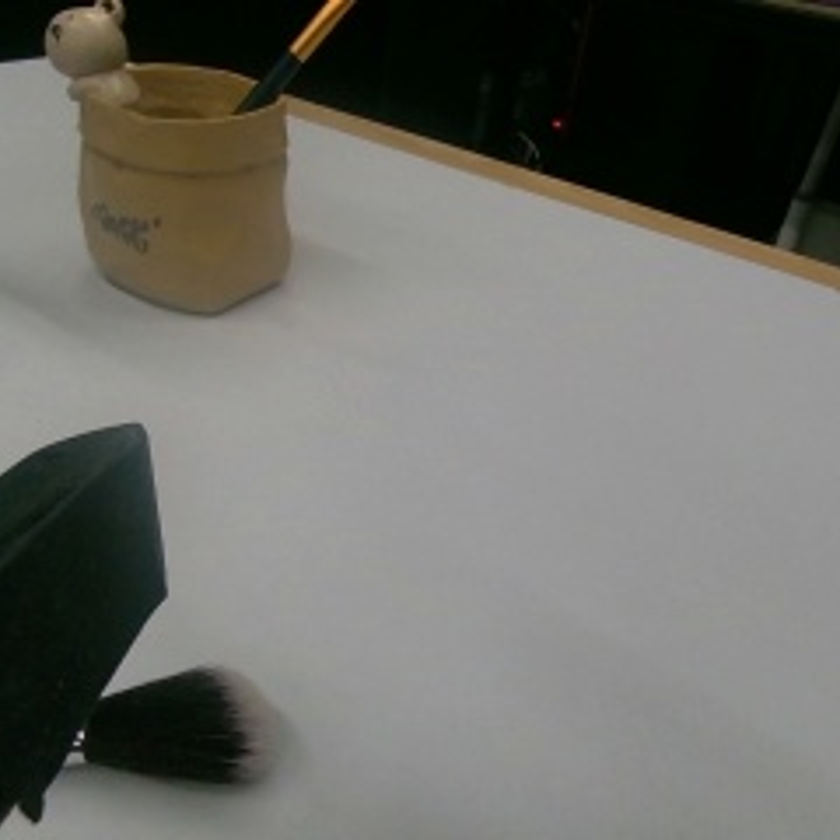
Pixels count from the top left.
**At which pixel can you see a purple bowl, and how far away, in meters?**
Not visible.

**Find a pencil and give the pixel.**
(x=299, y=54)

